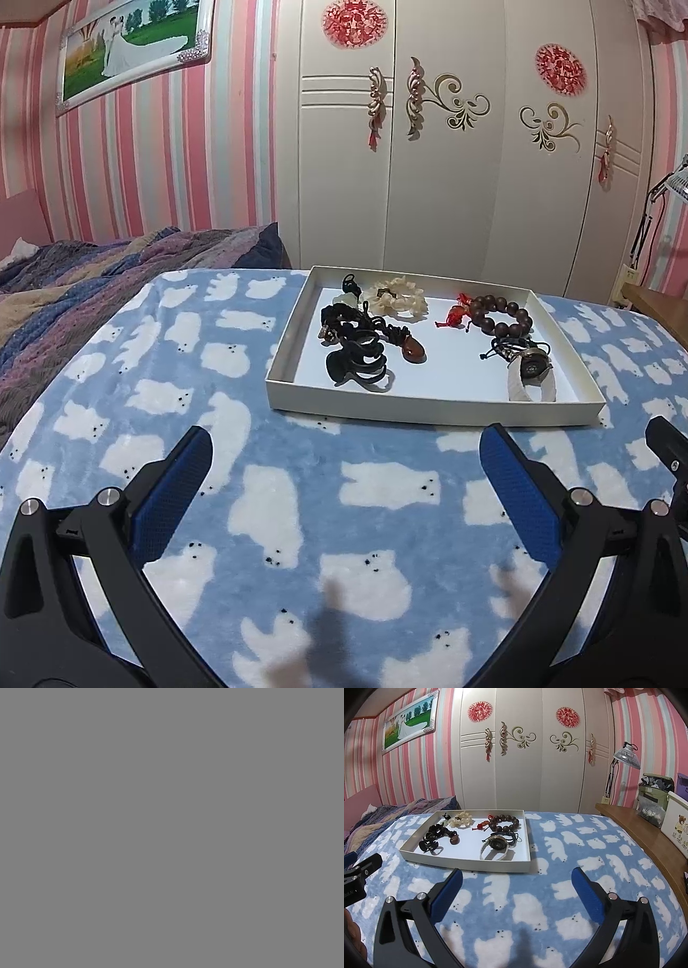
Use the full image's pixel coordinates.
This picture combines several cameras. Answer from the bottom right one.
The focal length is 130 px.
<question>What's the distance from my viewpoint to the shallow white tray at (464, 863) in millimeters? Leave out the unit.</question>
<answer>243</answer>
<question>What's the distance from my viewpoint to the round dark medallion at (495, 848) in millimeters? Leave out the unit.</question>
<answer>307</answer>
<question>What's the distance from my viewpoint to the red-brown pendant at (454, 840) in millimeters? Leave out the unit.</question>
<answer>330</answer>
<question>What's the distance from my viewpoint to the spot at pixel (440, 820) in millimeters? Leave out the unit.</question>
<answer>443</answer>
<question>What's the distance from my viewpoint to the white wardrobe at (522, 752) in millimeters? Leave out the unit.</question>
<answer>975</answer>
